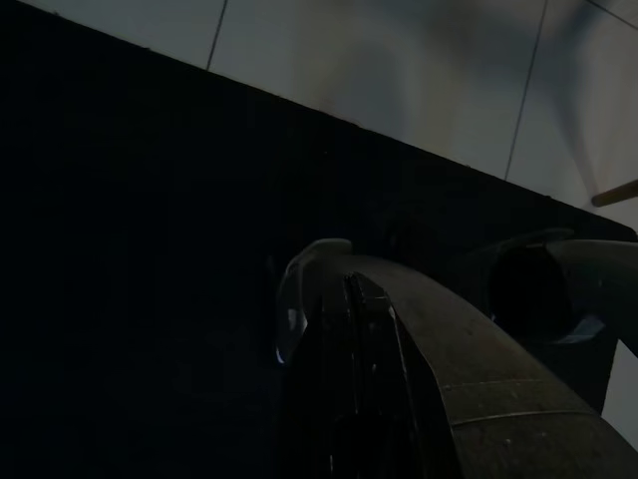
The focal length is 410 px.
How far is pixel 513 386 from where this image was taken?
0.092 m

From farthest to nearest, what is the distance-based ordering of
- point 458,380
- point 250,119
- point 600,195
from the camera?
point 600,195 > point 250,119 > point 458,380

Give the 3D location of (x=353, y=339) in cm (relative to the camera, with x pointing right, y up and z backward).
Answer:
(0.5, -1.8, -7.8)

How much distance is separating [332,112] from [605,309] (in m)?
0.435

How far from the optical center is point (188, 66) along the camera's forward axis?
536mm

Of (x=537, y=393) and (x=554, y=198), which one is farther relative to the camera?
(x=554, y=198)

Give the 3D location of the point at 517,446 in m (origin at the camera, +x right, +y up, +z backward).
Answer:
(0.036, -0.037, -0.076)

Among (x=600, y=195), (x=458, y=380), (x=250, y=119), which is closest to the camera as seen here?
(x=458, y=380)

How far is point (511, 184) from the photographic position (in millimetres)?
708

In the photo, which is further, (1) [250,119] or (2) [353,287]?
(1) [250,119]

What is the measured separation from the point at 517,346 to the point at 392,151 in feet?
1.750

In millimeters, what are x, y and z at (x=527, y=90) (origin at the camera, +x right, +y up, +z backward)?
(366, 281, -740)

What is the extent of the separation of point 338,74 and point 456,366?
0.585 m

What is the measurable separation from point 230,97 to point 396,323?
53.4 centimetres

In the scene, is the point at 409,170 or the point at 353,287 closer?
the point at 353,287

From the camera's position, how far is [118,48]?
1.669ft

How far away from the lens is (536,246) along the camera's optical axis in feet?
1.140

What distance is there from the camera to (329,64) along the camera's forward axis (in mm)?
596

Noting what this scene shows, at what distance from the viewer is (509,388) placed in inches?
3.56

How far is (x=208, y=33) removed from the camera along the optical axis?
545 millimetres

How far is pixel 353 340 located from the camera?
78 mm

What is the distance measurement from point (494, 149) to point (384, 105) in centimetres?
22.7

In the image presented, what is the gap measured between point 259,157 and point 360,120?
0.166 meters
